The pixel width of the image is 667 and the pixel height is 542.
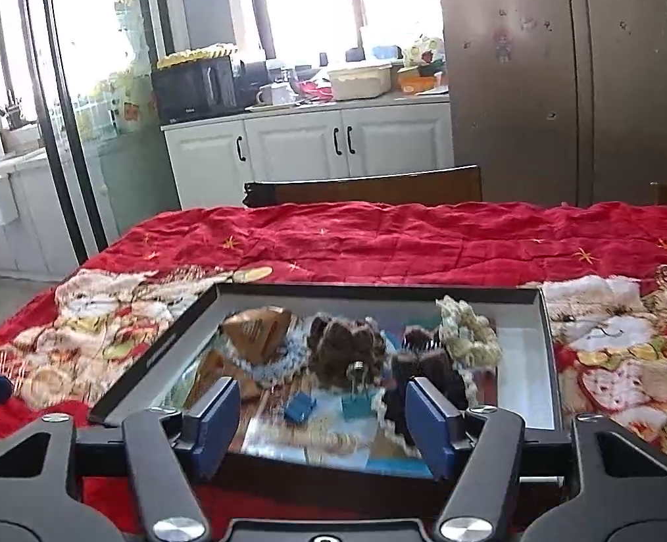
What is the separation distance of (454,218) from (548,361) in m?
0.352

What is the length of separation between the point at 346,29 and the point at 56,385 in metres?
2.192

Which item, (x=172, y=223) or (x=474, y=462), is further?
(x=172, y=223)

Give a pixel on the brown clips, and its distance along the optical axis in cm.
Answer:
(343, 344), 35.8 cm

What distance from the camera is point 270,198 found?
3.153 ft

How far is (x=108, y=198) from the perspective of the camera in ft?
6.776

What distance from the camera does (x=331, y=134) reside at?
194.5cm

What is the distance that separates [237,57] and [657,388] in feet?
6.851

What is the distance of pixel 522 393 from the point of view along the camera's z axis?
1.092ft

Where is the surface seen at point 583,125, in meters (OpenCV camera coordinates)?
(0.746, -0.432, 1.284)

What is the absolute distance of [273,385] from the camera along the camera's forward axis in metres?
0.382

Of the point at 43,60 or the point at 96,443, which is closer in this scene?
the point at 96,443

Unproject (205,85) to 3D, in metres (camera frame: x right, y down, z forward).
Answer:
(-0.571, -0.833, 2.039)

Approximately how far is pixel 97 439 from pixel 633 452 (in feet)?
0.325

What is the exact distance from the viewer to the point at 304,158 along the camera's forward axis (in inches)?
79.68

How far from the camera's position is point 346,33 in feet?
7.158

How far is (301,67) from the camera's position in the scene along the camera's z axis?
2189mm
